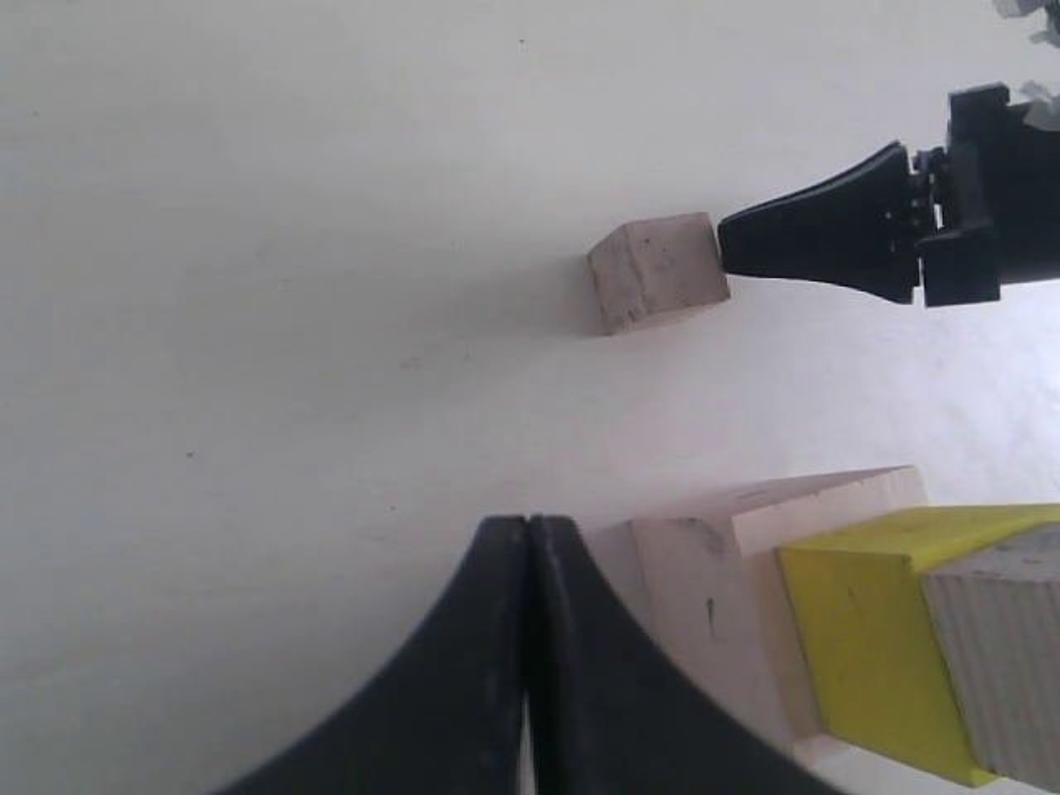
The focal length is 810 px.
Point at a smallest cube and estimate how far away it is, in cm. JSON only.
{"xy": [656, 269], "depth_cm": 32.8}
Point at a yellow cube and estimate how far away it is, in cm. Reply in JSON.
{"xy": [878, 666], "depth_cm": 23.3}
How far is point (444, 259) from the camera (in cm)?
34.1
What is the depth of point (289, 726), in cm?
28.7
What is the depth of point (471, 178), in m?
0.353
